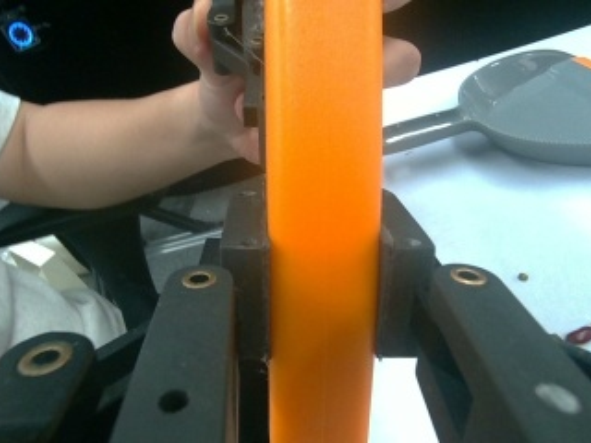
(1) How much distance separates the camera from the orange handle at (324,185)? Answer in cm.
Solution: Maybe 8.1 cm.
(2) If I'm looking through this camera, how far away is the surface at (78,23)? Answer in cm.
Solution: That's 94.8 cm.
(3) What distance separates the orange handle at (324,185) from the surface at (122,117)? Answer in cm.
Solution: They're about 31.1 cm apart.
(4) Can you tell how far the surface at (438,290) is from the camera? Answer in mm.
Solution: Estimated at 71 mm.
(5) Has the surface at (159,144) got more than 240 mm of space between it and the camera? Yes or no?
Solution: yes
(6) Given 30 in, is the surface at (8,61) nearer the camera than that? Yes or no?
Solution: no
